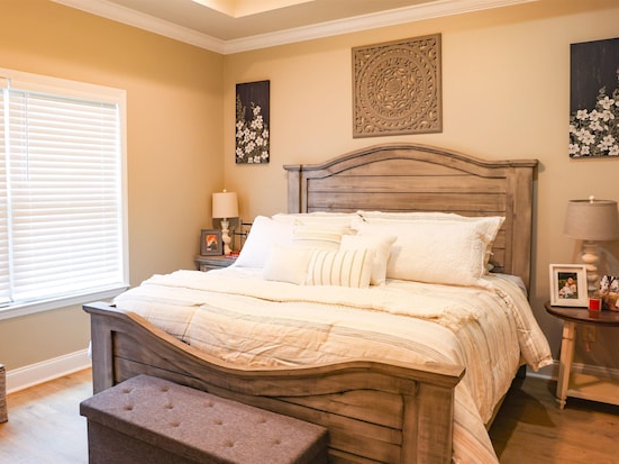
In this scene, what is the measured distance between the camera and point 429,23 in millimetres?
3714

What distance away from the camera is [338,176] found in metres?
4.08

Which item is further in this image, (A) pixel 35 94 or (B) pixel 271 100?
(B) pixel 271 100

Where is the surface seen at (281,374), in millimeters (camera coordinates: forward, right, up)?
(1996, -109, -554)

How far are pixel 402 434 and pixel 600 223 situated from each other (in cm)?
191

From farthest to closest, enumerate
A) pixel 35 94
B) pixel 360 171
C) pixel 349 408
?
pixel 360 171 > pixel 35 94 > pixel 349 408

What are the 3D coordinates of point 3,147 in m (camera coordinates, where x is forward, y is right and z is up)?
(3.11, -1.87, 0.51)

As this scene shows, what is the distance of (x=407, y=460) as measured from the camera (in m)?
1.78

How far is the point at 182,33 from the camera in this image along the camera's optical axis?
4182 millimetres

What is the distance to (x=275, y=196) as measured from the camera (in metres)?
4.49

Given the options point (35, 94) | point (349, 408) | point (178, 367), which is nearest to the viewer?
point (349, 408)

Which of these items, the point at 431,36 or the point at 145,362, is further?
the point at 431,36

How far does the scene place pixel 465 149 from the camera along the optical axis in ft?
12.0

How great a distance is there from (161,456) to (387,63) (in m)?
3.09

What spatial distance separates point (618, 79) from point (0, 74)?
3691mm

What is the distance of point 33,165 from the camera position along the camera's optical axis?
10.7 ft

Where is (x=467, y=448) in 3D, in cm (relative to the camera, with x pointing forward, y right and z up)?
(172, 52, -72)

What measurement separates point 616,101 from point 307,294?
7.31 ft

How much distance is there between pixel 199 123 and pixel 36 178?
1.55 metres

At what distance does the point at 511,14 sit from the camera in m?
3.44

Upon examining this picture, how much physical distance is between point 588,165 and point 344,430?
7.88ft

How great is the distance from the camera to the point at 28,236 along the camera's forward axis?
326 cm

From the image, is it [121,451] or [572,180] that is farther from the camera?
[572,180]
